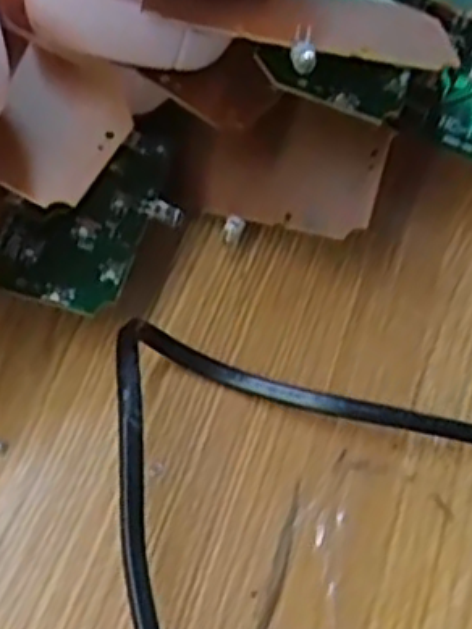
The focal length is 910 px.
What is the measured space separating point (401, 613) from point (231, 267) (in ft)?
0.334

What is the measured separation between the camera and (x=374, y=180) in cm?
24.9

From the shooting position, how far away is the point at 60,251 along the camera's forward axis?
237 millimetres

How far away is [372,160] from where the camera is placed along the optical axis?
9.80 inches

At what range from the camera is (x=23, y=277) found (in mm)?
230

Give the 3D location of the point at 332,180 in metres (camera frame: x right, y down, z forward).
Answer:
(0.026, -0.037, 0.252)

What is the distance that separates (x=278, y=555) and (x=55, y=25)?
0.136m

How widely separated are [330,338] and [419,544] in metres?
0.060

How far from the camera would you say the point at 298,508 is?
22.7 centimetres

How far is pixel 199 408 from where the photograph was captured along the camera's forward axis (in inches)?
9.39

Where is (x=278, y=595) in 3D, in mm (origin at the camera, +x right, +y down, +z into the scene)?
(9, 64, 213)

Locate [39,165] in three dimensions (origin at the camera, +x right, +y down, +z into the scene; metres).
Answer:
(-0.046, -0.035, 0.210)

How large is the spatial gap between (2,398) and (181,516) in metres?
0.054

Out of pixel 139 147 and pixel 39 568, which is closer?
pixel 39 568

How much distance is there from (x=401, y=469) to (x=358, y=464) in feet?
0.035

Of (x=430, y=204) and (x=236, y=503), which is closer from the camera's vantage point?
(x=236, y=503)

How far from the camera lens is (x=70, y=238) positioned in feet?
0.786

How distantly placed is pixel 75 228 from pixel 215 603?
0.330 feet

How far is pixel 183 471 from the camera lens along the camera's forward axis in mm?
228

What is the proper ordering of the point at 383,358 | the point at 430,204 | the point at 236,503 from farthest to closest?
1. the point at 430,204
2. the point at 383,358
3. the point at 236,503

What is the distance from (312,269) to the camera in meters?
0.267

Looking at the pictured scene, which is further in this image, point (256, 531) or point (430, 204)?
point (430, 204)

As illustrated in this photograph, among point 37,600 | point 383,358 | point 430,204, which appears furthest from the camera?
point 430,204
